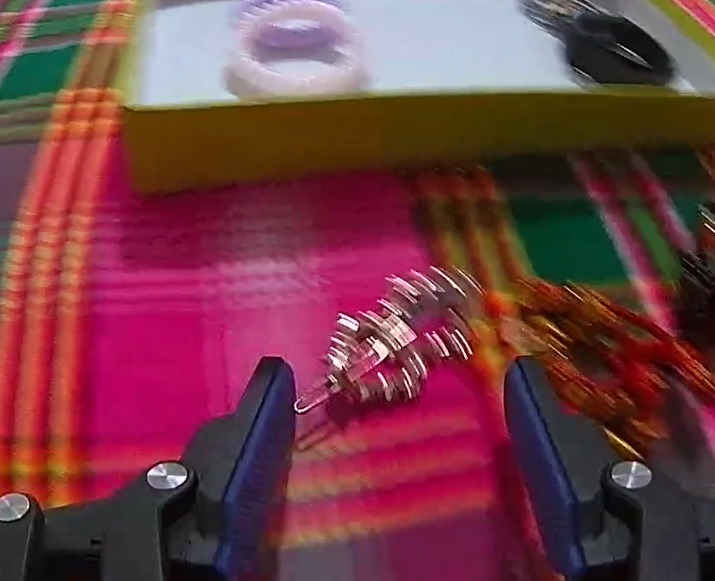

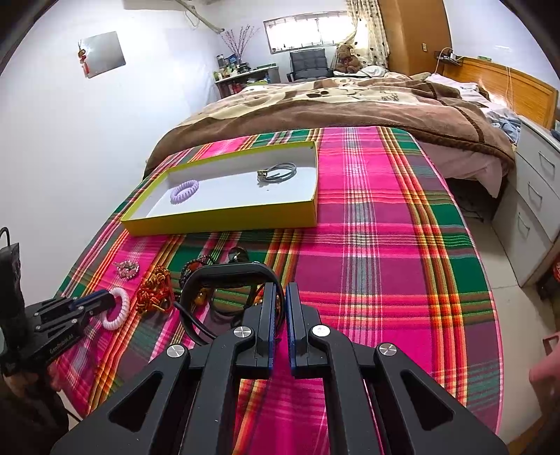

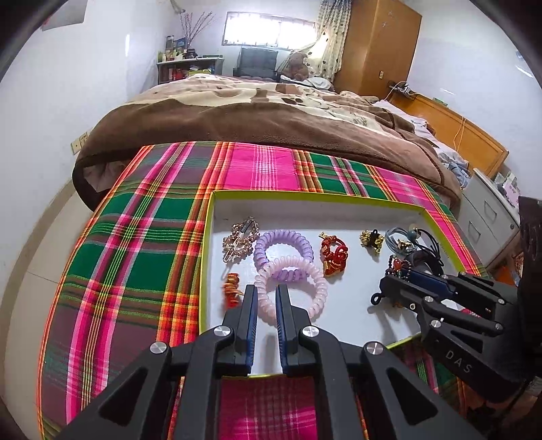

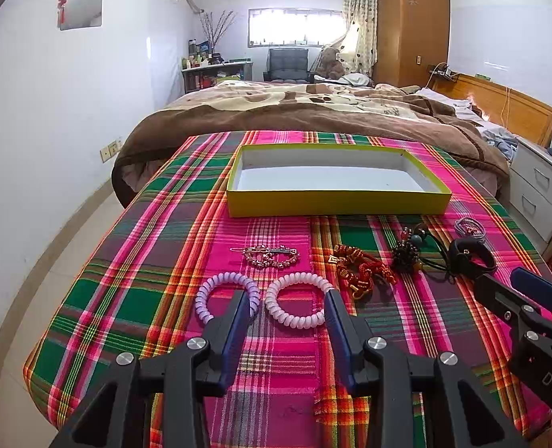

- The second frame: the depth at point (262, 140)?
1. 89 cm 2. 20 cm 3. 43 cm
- 3. 43 cm
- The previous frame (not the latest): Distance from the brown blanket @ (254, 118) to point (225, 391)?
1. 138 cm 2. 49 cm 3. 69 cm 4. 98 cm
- 3. 69 cm
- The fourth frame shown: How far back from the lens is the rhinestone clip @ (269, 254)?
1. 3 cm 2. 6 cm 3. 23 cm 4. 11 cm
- 3. 23 cm
